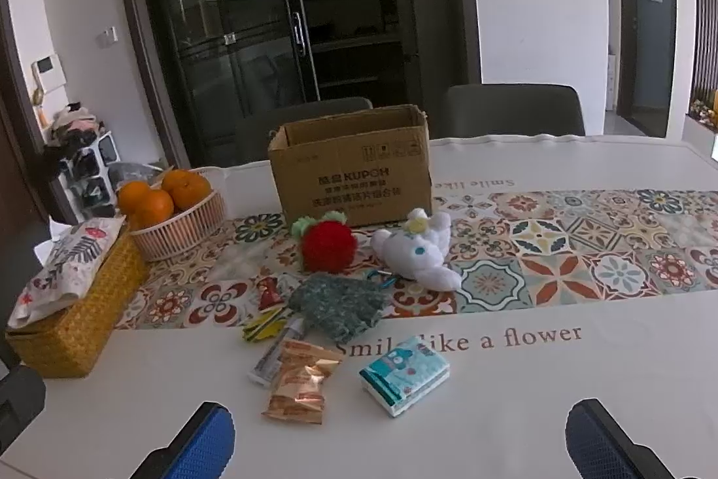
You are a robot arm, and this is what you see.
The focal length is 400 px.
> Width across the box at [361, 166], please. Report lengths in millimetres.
Roughly 227 millimetres.
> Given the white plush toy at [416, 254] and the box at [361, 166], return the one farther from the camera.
The box is farther.
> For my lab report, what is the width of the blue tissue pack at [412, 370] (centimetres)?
I'd say 7.3 centimetres.
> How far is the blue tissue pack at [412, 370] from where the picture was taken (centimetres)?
It's about 37.3 centimetres away.
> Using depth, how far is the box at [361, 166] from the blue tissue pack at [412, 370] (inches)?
I get 12.6 inches.
